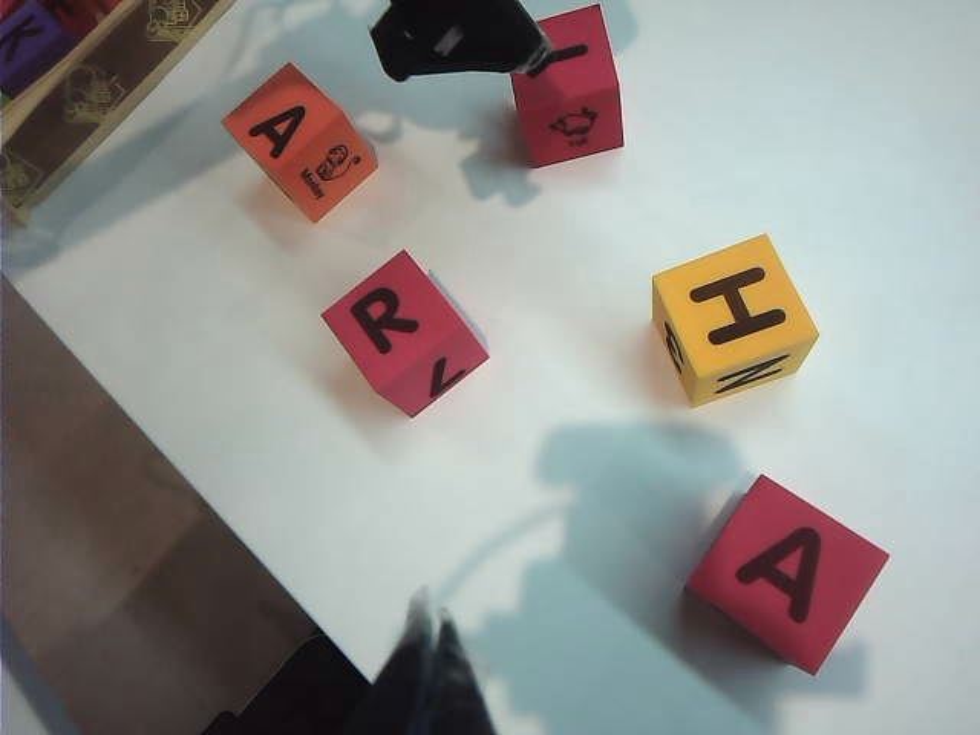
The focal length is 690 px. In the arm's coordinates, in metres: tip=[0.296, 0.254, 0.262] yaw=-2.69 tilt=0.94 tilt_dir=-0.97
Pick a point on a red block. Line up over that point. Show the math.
Red block: pixel (787, 573)
Where the gripper would land: (586, 639)
Error right in the image ≈ 0.077 m
Error up in the image ≈ 0.024 m
Image right, in the arm's axes = (cos(yaw), sin(yaw)) = (cos(-2.69), sin(-2.69)) = (-0.900, -0.436)
Image up, in the arm's axes = (-sin(yaw), cos(yaw)) = (0.436, -0.900)
Move = error right · image right + error up · image up = 0.077 · (-0.900, -0.436) + 0.024 · (0.436, -0.900) = (-0.059, -0.055) m
Goal = tip + move = (0.296, 0.254) + (-0.059, -0.055) = (0.237, 0.199) m
Distance to move = √((-0.059)² + (-0.055)²) = 0.081 m
Lined up to begin with (within 0.02 m)? 0.081 ≥ 0.02, so no
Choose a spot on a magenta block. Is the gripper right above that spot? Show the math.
Magenta block: pixel (570, 111)
Where the gripper would land: (586, 639)
Error right in the image ≈ 0.001 m
Error up in the image ≈ 0.243 m
Image right, in the arm's axes = (cos(yaw), sin(yaw)) = (cos(-2.69), sin(-2.69)) = (-0.900, -0.436)
Image up, in the arm's axes = (-sin(yaw), cos(yaw)) = (0.436, -0.900)
Move = error right · image right + error up · image up = 0.001 · (-0.900, -0.436) + 0.243 · (0.436, -0.900) = (0.105, -0.219) m
Goal = tip + move = (0.296, 0.254) + (0.105, -0.219) = (0.401, 0.035) m
Distance to move = √(0.105² + (-0.219)²) = 0.243 m
Lined up (within 0.02 m)? 0.243 ≥ 0.02, so no
